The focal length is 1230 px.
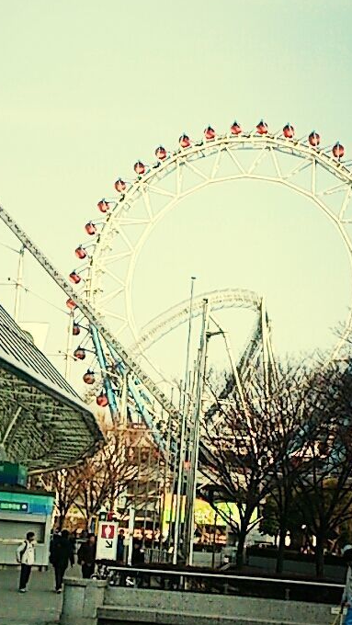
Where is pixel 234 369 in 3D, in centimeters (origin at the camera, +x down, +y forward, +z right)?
(255, 5555, 264)

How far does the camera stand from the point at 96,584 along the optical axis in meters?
20.0

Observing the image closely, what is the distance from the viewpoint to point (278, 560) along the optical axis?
44.1m

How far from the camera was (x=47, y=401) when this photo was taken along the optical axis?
3950cm

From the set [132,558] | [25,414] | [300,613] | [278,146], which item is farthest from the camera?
[278,146]

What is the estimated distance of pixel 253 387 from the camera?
53.0 m

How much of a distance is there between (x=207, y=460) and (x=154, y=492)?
25.0 m

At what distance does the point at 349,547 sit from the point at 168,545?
123 ft

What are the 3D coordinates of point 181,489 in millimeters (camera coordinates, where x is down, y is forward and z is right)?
(6400, 44534, 200)

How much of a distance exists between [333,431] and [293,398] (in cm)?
538

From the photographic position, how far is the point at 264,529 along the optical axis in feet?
238

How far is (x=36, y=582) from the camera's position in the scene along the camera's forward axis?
35968mm

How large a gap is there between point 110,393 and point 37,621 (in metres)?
48.5

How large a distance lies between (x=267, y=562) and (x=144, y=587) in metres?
33.3

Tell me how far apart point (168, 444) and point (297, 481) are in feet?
32.7

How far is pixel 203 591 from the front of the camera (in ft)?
72.8

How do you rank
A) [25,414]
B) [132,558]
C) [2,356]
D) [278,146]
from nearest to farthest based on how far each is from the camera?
[2,356] → [132,558] → [25,414] → [278,146]

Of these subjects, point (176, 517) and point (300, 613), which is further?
point (176, 517)

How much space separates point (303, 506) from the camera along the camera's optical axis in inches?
2149

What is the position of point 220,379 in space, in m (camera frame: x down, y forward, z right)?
(3.27, 60.55, 2.16)

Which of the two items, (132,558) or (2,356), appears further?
(132,558)

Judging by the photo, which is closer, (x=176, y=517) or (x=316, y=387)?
(x=176, y=517)

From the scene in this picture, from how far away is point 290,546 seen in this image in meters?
74.5
